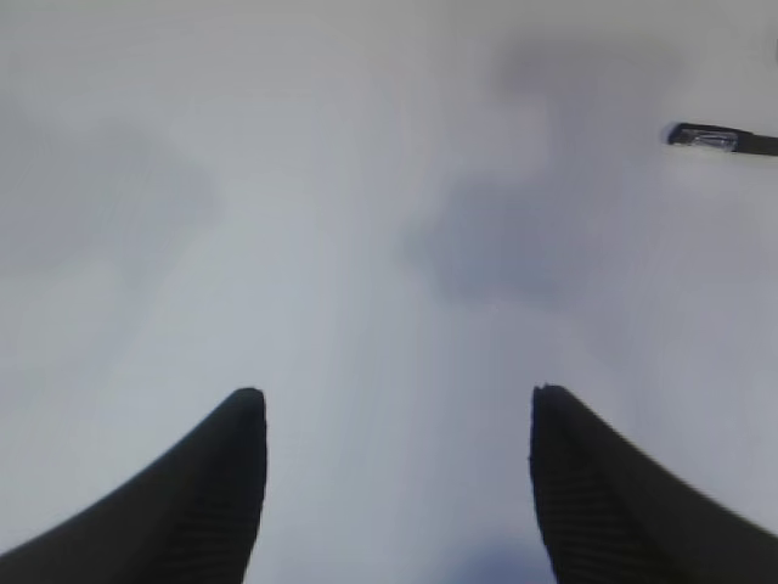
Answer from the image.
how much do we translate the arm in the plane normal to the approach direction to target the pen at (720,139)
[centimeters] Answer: right by 18.0 / up by 2.1
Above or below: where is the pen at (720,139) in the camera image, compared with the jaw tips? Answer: above
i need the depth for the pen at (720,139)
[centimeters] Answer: 33.5
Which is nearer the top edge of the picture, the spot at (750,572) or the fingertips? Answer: the fingertips
